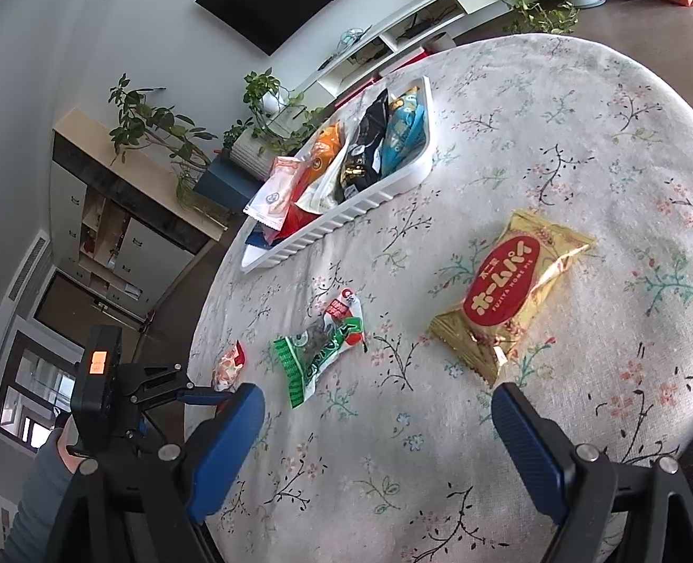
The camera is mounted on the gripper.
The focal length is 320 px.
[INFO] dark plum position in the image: not in this picture
